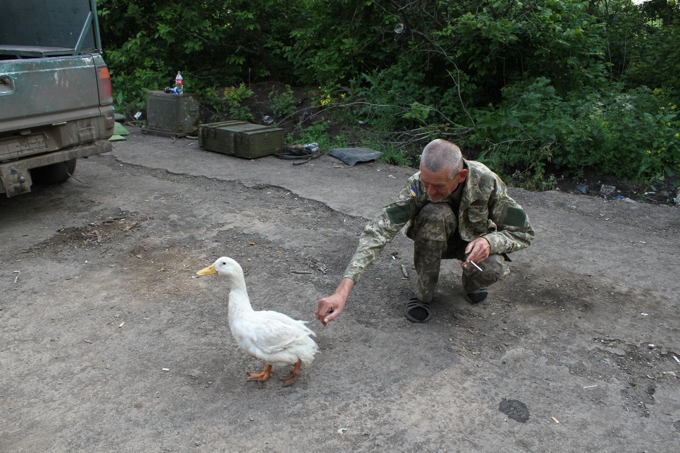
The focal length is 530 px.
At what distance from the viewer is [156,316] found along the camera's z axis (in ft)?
11.5

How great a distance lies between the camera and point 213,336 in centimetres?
328

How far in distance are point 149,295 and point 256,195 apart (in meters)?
2.33

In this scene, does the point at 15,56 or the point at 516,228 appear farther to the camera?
the point at 15,56

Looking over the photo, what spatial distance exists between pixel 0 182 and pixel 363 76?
19.1 feet

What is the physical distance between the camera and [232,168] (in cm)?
696

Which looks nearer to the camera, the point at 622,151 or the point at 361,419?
the point at 361,419

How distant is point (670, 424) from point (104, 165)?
6.78m

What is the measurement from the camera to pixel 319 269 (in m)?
4.16

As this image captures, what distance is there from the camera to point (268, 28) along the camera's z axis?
1118 cm

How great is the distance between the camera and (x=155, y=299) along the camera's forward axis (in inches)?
146

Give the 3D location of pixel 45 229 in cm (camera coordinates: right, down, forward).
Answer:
(-270, 3, 489)

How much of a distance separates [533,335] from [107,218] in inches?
156

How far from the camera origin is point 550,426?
256cm

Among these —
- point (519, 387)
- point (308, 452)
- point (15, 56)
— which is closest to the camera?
point (308, 452)

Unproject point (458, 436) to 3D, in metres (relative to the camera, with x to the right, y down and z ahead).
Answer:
(0.55, 0.98, 2.48)

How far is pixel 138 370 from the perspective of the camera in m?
2.95

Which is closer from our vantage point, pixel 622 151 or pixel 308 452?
pixel 308 452

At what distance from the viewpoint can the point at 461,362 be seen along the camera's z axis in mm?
3035

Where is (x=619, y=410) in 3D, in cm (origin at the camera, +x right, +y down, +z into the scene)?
(139, 92, 267)

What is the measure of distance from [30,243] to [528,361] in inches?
161

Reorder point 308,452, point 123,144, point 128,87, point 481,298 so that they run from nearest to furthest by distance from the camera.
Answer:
point 308,452 → point 481,298 → point 123,144 → point 128,87

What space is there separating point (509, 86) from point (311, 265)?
5.34 m
